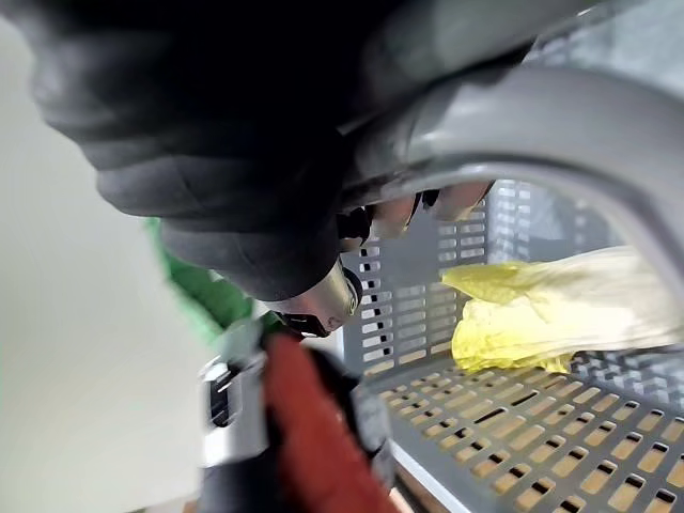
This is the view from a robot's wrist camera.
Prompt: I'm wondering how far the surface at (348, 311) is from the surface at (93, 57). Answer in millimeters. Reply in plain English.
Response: The surface at (93, 57) and the surface at (348, 311) are 92 millimeters apart.

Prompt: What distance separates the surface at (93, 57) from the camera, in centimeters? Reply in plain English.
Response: Seen from the camera, the surface at (93, 57) lies at a depth of 3.7 centimeters.

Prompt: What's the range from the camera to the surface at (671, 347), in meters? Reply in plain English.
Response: The surface at (671, 347) lies at roughly 0.245 meters from the camera.

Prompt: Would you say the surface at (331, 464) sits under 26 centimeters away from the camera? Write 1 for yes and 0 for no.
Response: 1

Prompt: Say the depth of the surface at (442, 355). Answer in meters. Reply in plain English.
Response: The distance from the camera to the surface at (442, 355) is 0.362 meters.

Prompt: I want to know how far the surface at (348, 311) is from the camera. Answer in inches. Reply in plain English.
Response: The estimated depth of the surface at (348, 311) from the camera is 4.5 inches.

